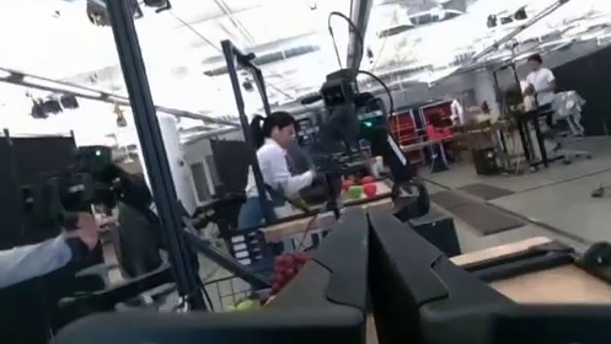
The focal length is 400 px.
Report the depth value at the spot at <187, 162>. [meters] 5.297m
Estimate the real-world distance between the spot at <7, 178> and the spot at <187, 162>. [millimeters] 2801mm
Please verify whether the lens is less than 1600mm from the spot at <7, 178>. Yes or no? no
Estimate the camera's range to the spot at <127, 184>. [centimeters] 86.7cm
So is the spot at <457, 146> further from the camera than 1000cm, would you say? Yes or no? no
